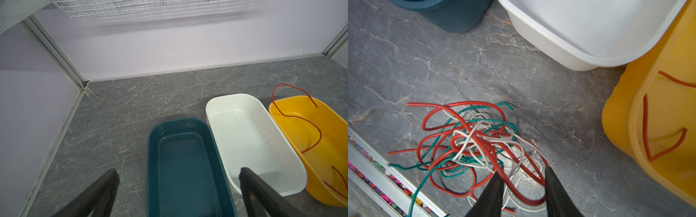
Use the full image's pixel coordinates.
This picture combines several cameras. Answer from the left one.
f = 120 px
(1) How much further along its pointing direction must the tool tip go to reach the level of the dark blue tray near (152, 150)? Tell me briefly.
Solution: 0.180 m more.
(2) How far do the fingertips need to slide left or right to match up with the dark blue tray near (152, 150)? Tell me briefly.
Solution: Maybe 0.060 m to the left.
